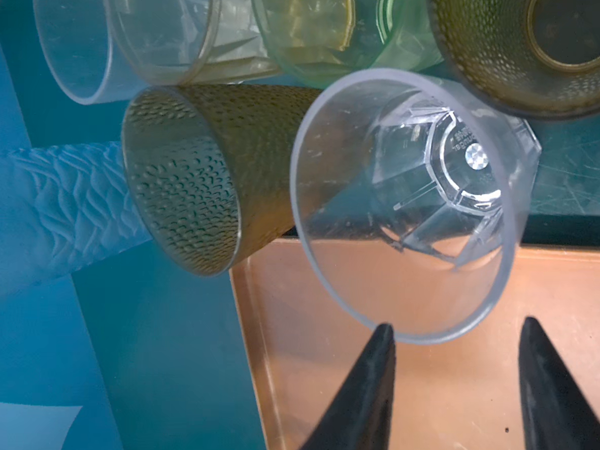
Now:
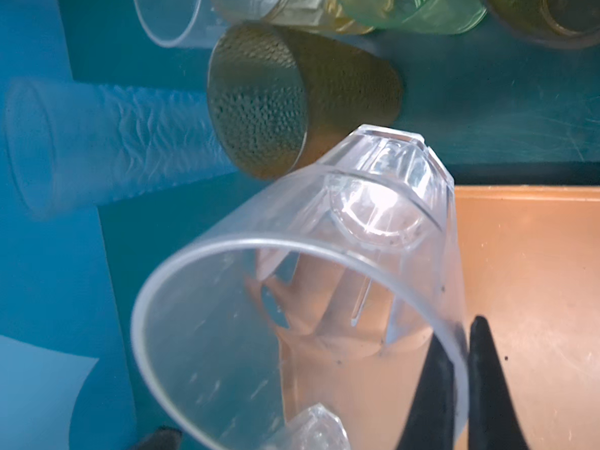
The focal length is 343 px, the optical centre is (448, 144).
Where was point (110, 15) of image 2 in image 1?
hidden
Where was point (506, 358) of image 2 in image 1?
[506, 429]
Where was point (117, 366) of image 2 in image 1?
[100, 410]
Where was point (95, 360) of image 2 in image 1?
[78, 408]
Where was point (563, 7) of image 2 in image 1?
[553, 34]
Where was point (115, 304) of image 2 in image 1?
[92, 348]
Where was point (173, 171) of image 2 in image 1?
[115, 237]
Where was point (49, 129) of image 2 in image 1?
out of view
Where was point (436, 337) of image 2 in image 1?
on the gripper
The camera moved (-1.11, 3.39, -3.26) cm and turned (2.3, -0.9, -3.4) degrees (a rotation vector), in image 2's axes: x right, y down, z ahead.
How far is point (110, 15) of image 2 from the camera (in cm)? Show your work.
In image 1: hidden, so can't triangulate
Depth: about 44.1 cm
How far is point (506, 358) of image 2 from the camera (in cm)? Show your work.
In image 1: (506, 429)
Lens distortion: small, but non-square pixels can throw off triangulation
Depth: about 22.8 cm
